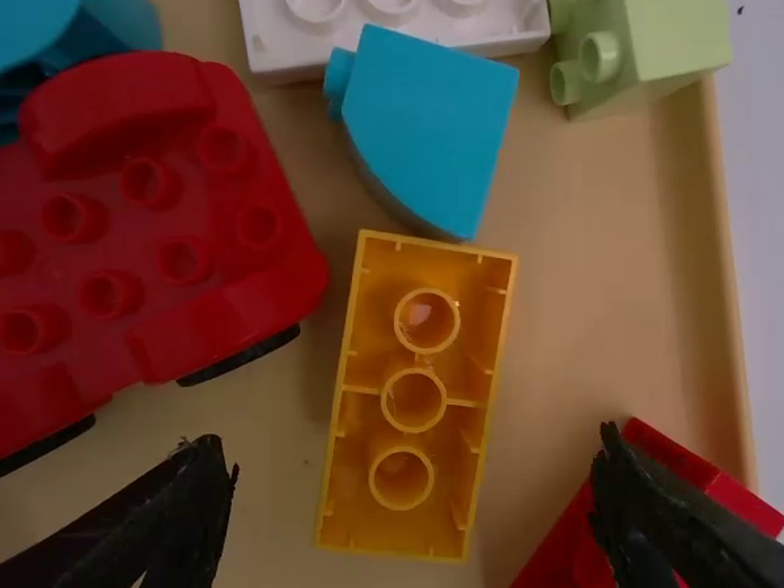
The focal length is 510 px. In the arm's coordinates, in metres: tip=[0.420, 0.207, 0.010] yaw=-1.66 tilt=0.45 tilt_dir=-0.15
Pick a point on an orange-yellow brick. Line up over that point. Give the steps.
Orange-yellow brick: pixel (414, 400)
Where the gripper would land: (406, 448)
Error right in the image ≈ 0.002 m
Error up in the image ≈ 0.009 m
Image right, in the arm's axes = (cos(yaw), sin(yaw)) = (cos(-1.66), sin(-1.66)) = (-0.089, -0.996)
Image up, in the arm's axes = (-sin(yaw), cos(yaw)) = (0.996, -0.089)
Move = error right × image right + error up × image up = 0.002 × (-0.089, -0.996) + 0.009 × (0.996, -0.089) = (0.009, -0.003) m
Target = tip + move = (0.420, 0.207) + (0.009, -0.003) = (0.429, 0.204) m
Length of the move = √(0.009² + (-0.003)²) = 0.009 m
Lined up to begin with (within 0.02 m)? 0.009 < 0.02, so yes
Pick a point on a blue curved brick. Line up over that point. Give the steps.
Blue curved brick: pixel (433, 123)
Where the gripper would land: (406, 448)
Error right in the image ≈ 0.005 m
Error up in the image ≈ 0.064 m
Image right, in the arm's axes = (cos(yaw), sin(yaw)) = (cos(-1.66), sin(-1.66)) = (-0.089, -0.996)
Image up, in the arm's axes = (-sin(yaw), cos(yaw)) = (0.996, -0.089)
Move = error right × image right + error up × image up = 0.005 × (-0.089, -0.996) + 0.064 × (0.996, -0.089) = (0.063, -0.011) m
Target = tip + move = (0.420, 0.207) + (0.063, -0.011) = (0.483, 0.196) m
Length of the move = √(0.063² + (-0.011)²) = 0.064 m
Lined up to begin with (within 0.02 m)? 0.064 ≥ 0.02, so no
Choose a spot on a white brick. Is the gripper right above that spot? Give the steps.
White brick: pixel (394, 0)
Where the gripper would land: (406, 448)
Error right in the image ≈ -0.002 m
Error up in the image ≈ 0.096 m
Image right, in the arm's axes = (cos(yaw), sin(yaw)) = (cos(-1.66), sin(-1.66)) = (-0.089, -0.996)
Image up, in the arm's axes = (-sin(yaw), cos(yaw)) = (0.996, -0.089)
Move = error right × image right + error up × image up = -0.002 × (-0.089, -0.996) + 0.096 × (0.996, -0.089) = (0.096, -0.007) m
Target = tip + move = (0.420, 0.207) + (0.096, -0.007) = (0.516, 0.200) m
Length of the move = √(0.096² + (-0.007)²) = 0.096 m
Lined up (within 0.02 m)? 0.096 ≥ 0.02, so no
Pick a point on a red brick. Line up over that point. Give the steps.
Red brick: pixel (564, 537)
Where the gripper would land: (406, 448)
Error right in the image ≈ 0.041 m
Error up in the image ≈ -0.030 m
Image right, in the arm's axes = (cos(yaw), sin(yaw)) = (cos(-1.66), sin(-1.66)) = (-0.089, -0.996)
Image up, in the arm's axes = (-sin(yaw), cos(yaw)) = (0.996, -0.089)
Move = error right × image right + error up × image up = 0.041 × (-0.089, -0.996) + (-0.030) × (0.996, -0.089) = (-0.034, -0.038) m
Target = tip + move = (0.420, 0.207) + (-0.034, -0.038) = (0.386, 0.169) m
Length of the move = √((-0.034)² + (-0.038)²) = 0.051 m
Lined up to begin with (within 0.02 m)? 0.051 ≥ 0.02, so no
